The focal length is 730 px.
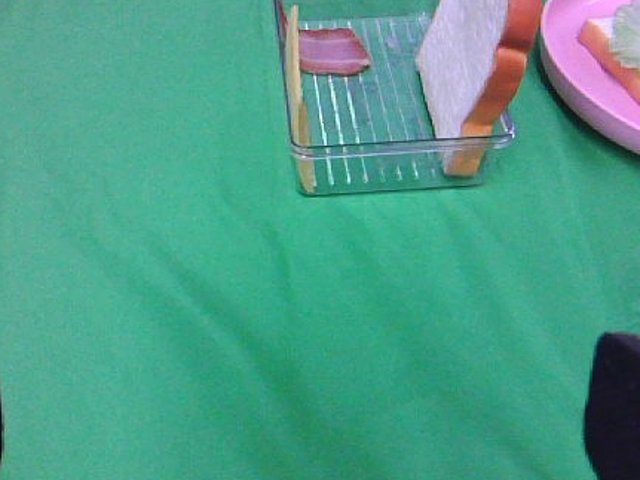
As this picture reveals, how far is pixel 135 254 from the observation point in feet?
1.40

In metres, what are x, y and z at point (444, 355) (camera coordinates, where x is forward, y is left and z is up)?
(0.400, -0.066, -0.062)

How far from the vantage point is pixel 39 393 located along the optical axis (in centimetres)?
37.7

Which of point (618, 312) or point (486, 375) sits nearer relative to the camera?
point (486, 375)

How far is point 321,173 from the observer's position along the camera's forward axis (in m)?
0.45

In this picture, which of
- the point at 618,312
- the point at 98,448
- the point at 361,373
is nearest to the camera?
the point at 98,448

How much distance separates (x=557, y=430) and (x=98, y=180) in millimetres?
301

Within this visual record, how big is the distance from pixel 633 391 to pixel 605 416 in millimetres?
11

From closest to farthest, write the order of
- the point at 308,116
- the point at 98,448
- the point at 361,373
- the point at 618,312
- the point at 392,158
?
the point at 98,448 < the point at 361,373 < the point at 618,312 < the point at 392,158 < the point at 308,116

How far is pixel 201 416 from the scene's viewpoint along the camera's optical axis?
14.71 inches

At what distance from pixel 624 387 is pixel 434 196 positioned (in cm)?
35.5

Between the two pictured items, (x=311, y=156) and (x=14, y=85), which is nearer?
(x=311, y=156)

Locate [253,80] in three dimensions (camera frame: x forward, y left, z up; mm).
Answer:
(518, 48, 114)

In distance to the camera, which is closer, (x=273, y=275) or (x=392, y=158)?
(x=273, y=275)

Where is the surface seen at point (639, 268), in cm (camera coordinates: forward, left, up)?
(43.9, -18.6, -1.6)

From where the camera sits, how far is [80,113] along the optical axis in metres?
0.49

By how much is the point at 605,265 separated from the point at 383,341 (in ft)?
0.47

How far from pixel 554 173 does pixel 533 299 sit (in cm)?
9.9

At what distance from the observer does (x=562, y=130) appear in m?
0.50

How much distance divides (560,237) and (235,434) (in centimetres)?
22.5

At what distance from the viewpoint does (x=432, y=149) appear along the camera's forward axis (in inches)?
17.09

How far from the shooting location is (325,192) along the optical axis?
0.46 m

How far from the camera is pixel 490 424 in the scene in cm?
38.0
